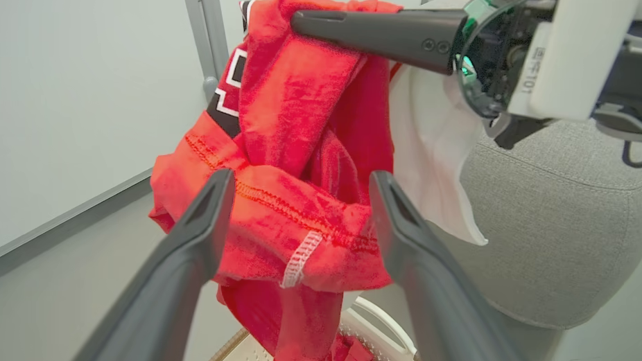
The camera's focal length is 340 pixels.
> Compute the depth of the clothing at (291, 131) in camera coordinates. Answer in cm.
17.0
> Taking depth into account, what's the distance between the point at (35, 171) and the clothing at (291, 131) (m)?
0.674
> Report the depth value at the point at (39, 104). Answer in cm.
54.9
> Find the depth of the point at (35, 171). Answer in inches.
23.3
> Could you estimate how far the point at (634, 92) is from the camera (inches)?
5.1
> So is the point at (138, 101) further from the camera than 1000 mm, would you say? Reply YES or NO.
NO
